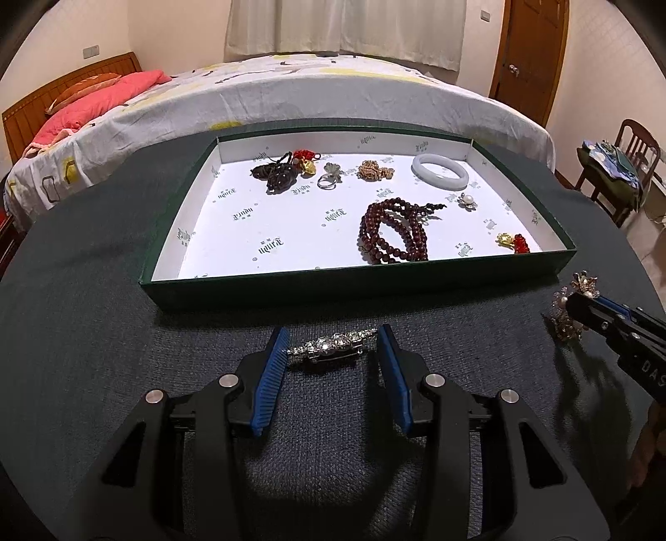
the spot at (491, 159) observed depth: 9.9 inches
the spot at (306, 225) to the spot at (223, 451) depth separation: 5.8 inches
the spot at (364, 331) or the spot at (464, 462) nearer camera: The spot at (464, 462)
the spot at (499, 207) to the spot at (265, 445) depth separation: 5.3 inches
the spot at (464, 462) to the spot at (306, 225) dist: 7.1 inches
